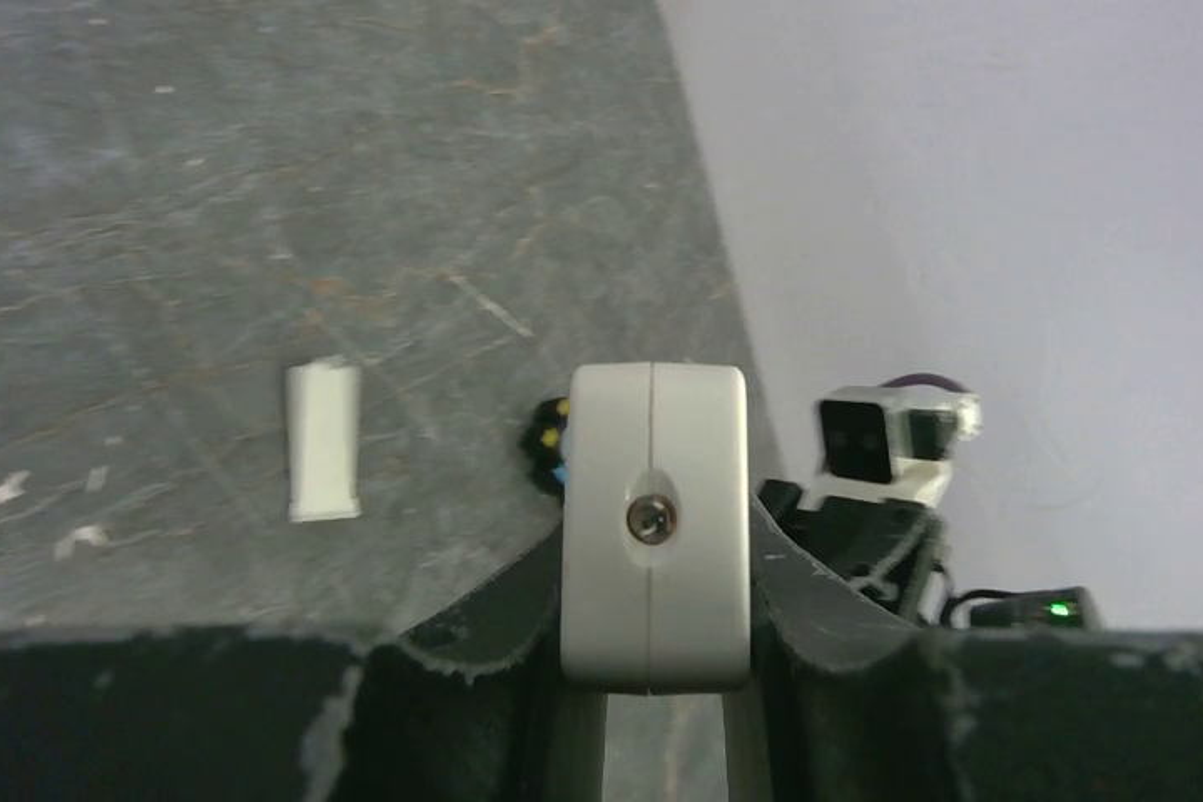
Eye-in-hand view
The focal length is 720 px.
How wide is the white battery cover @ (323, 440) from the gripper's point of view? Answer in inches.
About 1.1 in.
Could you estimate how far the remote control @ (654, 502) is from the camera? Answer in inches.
It's roughly 2.9 in from the lens.
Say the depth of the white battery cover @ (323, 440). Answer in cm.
It's about 29.5 cm away.
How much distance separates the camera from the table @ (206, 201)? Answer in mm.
About 273 mm.
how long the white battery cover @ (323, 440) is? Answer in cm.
Somewhere around 6.7 cm.
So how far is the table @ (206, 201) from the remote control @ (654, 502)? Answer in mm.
Looks like 279 mm.
